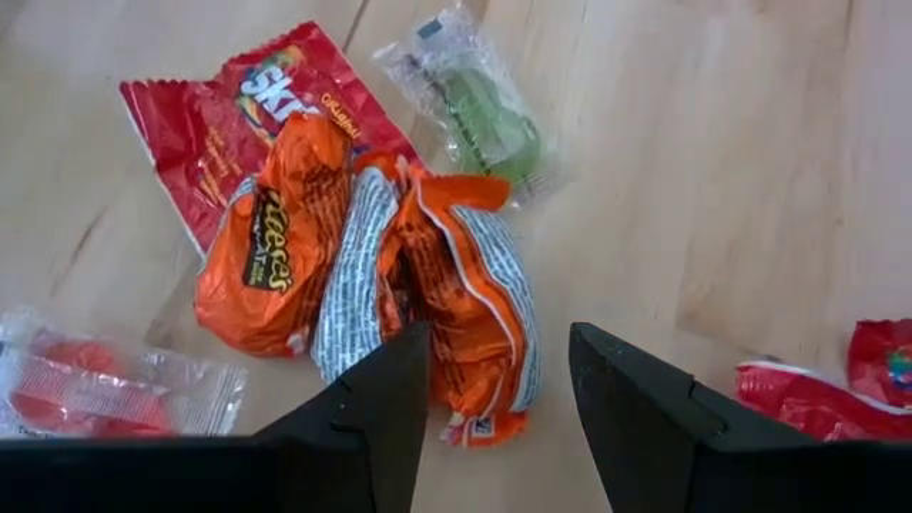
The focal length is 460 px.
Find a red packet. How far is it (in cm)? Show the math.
Pixel: (214, 99)
Edges: (156, 170), (363, 84)
Span in pixels = √((363 − 156)² + (170 − 84)²) = 224 px
Real span ≈ 7.2 cm
Distance from the camera = focal length × real span ÷ span in pixels = 460 × 7.2 ÷ 224 = 14.8 cm
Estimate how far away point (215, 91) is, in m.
0.154
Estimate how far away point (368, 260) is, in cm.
12.6
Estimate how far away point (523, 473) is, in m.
0.130
